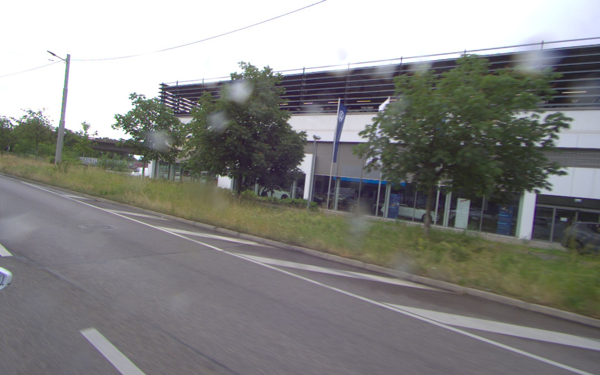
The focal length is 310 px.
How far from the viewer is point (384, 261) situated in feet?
24.6

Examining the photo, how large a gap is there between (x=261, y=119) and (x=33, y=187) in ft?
37.1

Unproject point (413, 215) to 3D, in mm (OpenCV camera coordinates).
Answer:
(9490, 1569, 26093)

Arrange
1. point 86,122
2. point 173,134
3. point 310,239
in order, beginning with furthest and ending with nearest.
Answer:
1. point 86,122
2. point 173,134
3. point 310,239

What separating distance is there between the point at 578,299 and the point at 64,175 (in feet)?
79.1

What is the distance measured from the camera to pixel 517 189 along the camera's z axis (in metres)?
10.1

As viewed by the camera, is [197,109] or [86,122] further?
[86,122]

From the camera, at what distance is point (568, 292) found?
19.7ft

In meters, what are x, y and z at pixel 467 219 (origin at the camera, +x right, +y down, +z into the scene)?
(12.56, 1.72, 23.23)

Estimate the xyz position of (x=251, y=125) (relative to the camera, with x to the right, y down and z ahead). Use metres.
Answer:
(-2.55, -3.46, 15.66)

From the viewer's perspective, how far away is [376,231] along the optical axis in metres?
10.1

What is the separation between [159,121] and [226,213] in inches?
572

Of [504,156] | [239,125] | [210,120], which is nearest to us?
[504,156]

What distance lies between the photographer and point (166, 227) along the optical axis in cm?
906

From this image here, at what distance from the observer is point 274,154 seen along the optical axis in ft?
51.4

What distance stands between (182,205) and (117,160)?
4599cm

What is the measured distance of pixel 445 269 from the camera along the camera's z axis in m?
7.05

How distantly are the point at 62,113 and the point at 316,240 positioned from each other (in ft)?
111

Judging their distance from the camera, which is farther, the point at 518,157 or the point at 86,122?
the point at 86,122

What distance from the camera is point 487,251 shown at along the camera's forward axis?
8568 millimetres

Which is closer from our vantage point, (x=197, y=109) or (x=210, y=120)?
(x=210, y=120)

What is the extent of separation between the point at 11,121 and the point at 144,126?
30.9m

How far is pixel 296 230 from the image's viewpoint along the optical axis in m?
9.51
